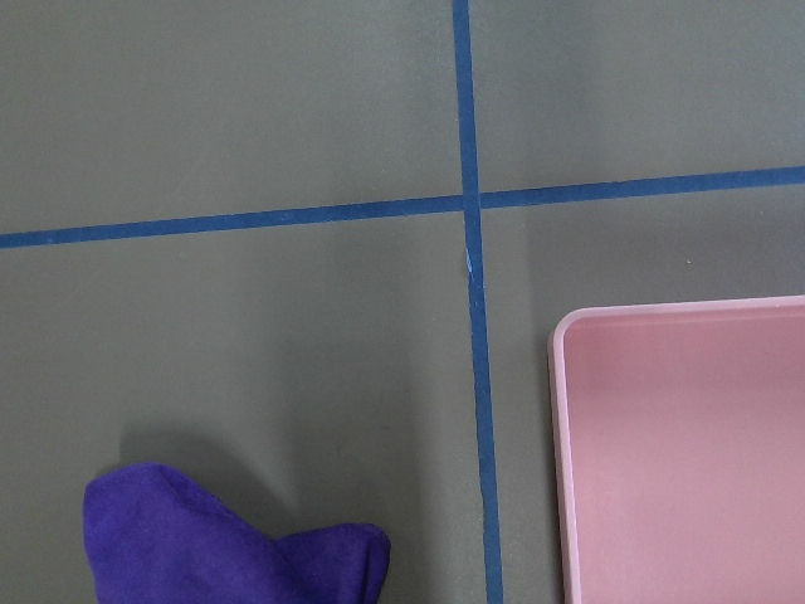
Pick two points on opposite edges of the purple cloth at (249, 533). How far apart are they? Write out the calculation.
True span ≈ 17.1 cm
Edge pixels: (84, 533), (383, 533)
Span in pixels = 383 − 84 = 299 px
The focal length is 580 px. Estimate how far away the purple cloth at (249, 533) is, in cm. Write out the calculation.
Distance from the camera = focal length × true span ÷ span in pixels = 580 × 17.1 ÷ 299 = 33.2 cm
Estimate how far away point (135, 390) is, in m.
0.393
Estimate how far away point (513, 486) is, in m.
0.361
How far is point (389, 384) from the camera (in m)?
0.372
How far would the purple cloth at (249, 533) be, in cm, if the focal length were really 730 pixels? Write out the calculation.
Distance from the camera = focal length × true span ÷ span in pixels = 730 × 17.1 ÷ 299 = 41.7 cm
